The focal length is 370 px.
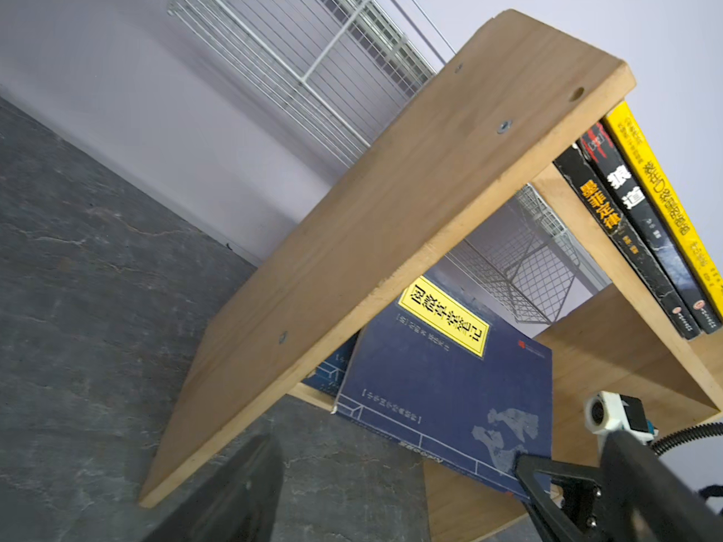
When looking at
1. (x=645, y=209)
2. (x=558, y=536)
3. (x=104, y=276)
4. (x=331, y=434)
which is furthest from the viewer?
(x=331, y=434)

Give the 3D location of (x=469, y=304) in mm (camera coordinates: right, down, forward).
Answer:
(101, 29, 338)

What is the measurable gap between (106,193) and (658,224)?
2.015 ft

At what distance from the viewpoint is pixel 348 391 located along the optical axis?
0.272 m

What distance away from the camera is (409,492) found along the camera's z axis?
58.8 centimetres

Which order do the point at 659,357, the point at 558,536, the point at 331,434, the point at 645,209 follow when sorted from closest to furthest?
the point at 645,209 → the point at 558,536 → the point at 659,357 → the point at 331,434

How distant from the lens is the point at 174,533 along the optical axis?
7.3 cm

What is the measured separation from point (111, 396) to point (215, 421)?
15.1 cm

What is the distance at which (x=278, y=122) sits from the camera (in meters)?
0.555

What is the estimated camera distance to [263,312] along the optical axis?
1.243 ft

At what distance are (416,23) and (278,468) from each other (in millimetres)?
501

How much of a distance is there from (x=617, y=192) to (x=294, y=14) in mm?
444

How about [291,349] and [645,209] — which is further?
[291,349]

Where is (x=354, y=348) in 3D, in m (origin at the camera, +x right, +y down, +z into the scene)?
(-0.002, 0.053, 0.290)

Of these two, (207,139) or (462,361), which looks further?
(207,139)

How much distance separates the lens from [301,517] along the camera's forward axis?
18.36 inches

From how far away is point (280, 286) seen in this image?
38.0 cm

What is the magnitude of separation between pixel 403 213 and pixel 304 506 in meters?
0.381

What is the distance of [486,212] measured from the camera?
0.196m

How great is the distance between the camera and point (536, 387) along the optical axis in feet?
1.074

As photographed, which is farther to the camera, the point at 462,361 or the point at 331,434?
the point at 331,434

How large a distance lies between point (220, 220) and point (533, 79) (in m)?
0.547

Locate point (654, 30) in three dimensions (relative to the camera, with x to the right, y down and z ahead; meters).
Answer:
(0.392, -0.303, 0.420)
